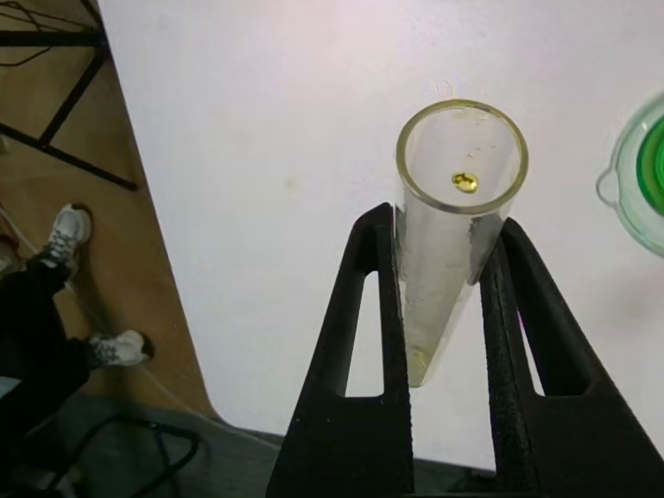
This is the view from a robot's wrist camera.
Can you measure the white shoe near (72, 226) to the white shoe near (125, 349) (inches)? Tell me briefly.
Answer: approx 17.1 inches
